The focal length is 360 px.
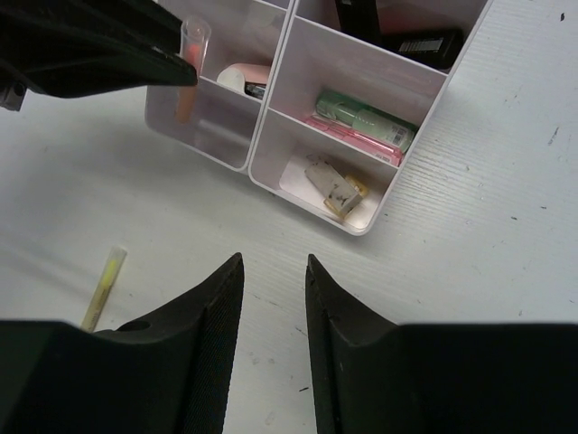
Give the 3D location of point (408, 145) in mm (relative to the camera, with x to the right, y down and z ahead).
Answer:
(94, -61, 278)

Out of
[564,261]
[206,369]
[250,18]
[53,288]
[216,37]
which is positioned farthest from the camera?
[53,288]

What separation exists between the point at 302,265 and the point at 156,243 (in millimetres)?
149

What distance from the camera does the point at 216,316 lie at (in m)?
0.092

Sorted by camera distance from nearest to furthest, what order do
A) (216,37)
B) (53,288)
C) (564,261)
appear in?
(564,261), (216,37), (53,288)

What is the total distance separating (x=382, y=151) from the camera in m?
0.276

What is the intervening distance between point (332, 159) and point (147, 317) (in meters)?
0.238

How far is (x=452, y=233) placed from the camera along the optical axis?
28.6cm

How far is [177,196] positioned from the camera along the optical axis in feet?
1.136

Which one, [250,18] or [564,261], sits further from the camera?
[564,261]

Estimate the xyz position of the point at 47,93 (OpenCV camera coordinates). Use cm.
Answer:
(-12.7, -6.8, 18.3)

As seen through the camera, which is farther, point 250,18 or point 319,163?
point 319,163

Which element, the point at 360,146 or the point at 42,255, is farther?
the point at 42,255

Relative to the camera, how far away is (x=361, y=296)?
0.303m

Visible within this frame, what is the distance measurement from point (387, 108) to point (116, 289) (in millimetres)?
311

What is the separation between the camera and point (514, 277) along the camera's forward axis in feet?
0.901

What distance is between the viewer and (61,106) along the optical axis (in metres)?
0.382

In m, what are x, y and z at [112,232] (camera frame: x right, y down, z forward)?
(-0.183, 0.011, 0.364)

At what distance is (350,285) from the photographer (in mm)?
305

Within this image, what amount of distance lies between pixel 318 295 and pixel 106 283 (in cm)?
33.0

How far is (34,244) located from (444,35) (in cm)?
43.8

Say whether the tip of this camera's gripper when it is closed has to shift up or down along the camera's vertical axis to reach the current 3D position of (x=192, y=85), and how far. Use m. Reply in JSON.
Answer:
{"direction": "up", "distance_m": 0.089}

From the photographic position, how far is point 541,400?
0.098 ft

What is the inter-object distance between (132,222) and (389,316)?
263mm

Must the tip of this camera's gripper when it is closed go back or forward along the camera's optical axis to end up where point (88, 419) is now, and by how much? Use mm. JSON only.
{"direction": "back", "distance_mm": 108}

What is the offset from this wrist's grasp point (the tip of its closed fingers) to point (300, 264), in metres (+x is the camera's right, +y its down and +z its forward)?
(0.016, 0.021, 0.167)

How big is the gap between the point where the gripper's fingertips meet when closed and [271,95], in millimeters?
123
